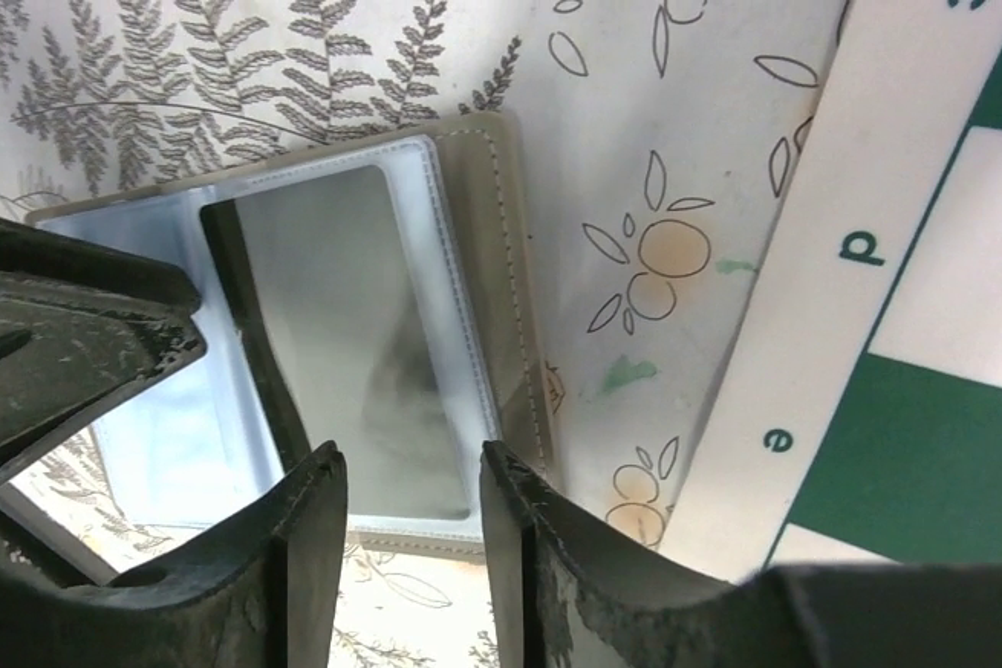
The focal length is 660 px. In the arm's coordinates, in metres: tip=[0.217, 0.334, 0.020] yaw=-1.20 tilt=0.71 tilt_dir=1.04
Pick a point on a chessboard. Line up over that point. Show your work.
Chessboard: at (984, 444)
Where the gripper would land: (434, 437)
Error right in the picture: about 0.102 m
Error up in the picture: about 0.018 m
Picture right, in the arm's axes = (cos(yaw), sin(yaw)) = (cos(-1.20), sin(-1.20)) = (0.362, -0.932)
Picture up, in the arm's axes = (-sin(yaw), cos(yaw)) = (0.932, 0.362)
Move = error right * picture right + error up * picture up = 0.102 * (0.362, -0.932) + 0.018 * (0.932, 0.362) = (0.054, -0.089) m
New position = tip + move = (0.217, 0.334) + (0.054, -0.089) = (0.271, 0.245) m
Length of the move = sqrt(0.054^2 + (-0.089)^2) = 0.104 m
Lined up before moving (within 0.02 m)? 0.104 >= 0.02, so no
